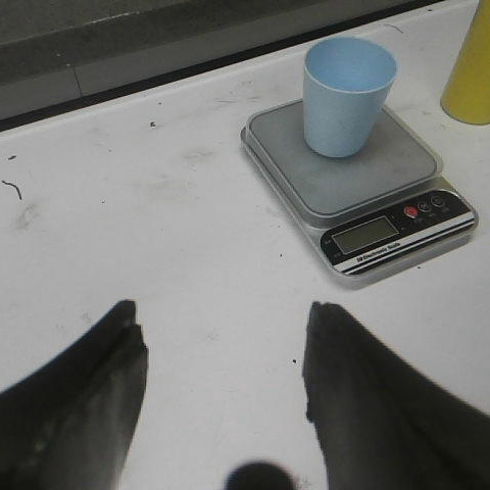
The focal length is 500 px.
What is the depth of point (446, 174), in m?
0.50
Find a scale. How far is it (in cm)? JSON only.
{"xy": [378, 211], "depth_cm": 43.7}
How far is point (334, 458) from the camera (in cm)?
10.0
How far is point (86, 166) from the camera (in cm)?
50.3
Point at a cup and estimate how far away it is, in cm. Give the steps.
Pixel: (350, 71)
Edge pixels: (350, 37), (350, 154)
Size in the image = 154 - 37 = 117 px
Real size ≈ 9.9 cm
Depth = focal length × real size / size in the image = 500 × 9.9 / 117 = 42.3 cm
